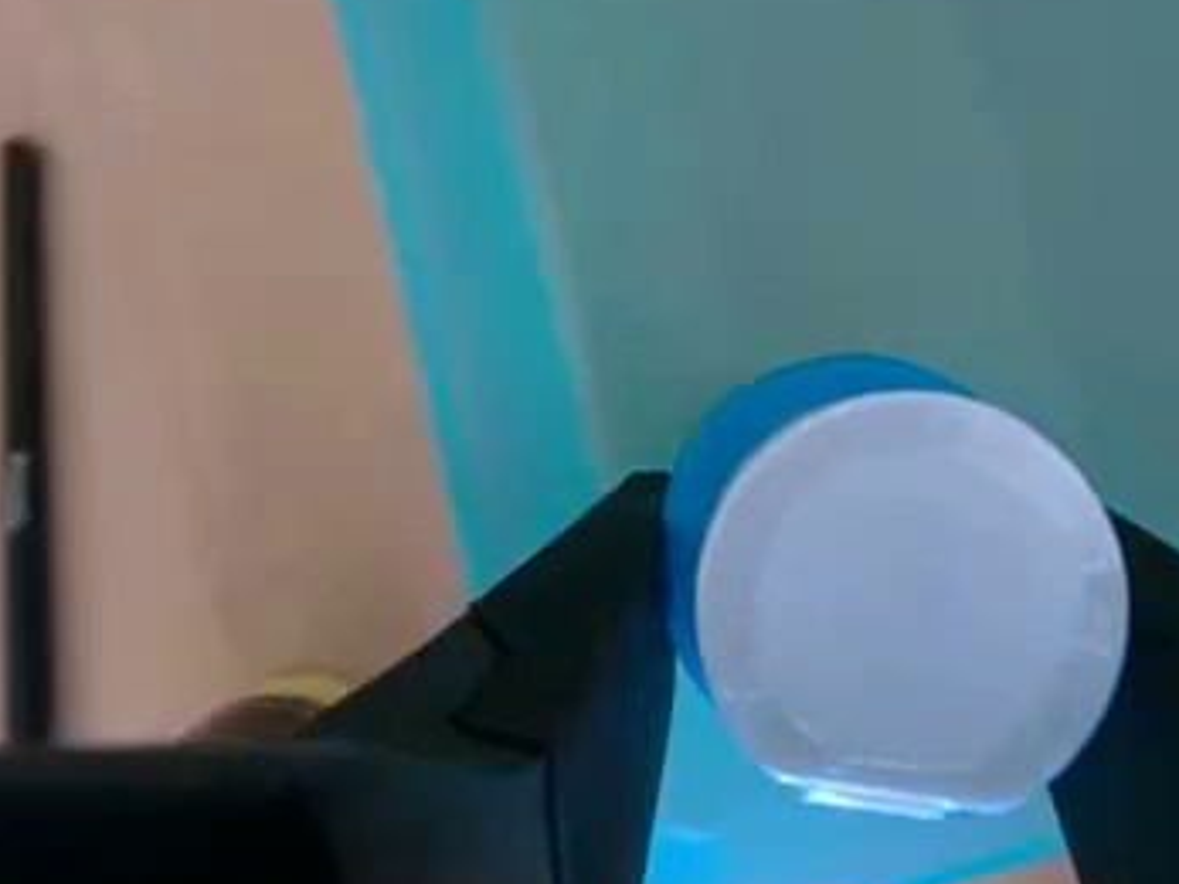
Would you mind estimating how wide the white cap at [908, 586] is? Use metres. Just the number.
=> 0.026
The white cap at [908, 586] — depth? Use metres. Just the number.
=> 0.065
